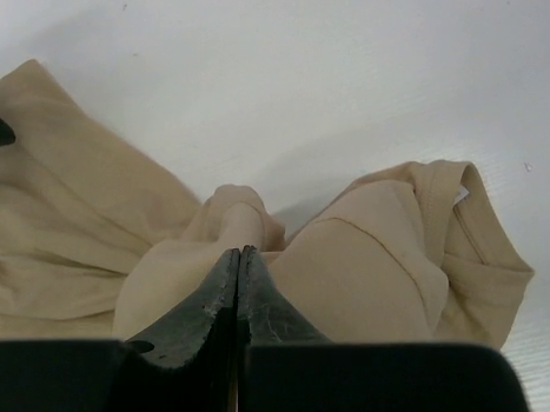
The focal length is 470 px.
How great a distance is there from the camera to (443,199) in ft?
0.995

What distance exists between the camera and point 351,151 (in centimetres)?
35.9

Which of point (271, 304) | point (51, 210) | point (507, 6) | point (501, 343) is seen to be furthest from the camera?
point (51, 210)

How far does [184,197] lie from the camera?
374 mm

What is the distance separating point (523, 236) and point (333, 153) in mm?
145

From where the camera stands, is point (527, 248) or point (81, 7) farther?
point (81, 7)

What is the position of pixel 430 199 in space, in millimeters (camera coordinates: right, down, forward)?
(101, -4, 305)

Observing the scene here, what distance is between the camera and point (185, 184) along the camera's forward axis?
38.1 cm

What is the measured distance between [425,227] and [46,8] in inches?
15.75

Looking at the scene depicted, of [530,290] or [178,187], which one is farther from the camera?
[178,187]

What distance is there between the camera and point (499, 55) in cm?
34.9

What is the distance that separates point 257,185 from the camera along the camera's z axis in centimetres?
37.0

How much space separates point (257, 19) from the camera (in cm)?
39.1

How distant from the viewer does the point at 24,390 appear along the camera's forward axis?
1.23 inches

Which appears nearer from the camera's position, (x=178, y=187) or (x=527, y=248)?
(x=527, y=248)

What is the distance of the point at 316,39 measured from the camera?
37.8 centimetres

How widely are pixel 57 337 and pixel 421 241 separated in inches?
11.32

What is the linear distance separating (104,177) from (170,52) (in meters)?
0.123

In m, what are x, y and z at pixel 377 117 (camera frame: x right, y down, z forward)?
(0.079, -0.068, 0.359)

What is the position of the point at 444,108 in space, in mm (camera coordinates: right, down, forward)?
(127, -73, 351)

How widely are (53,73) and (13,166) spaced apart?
0.094 meters

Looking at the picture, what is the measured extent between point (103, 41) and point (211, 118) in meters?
0.134

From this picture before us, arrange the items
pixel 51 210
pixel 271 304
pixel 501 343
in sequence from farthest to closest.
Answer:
pixel 51 210, pixel 501 343, pixel 271 304
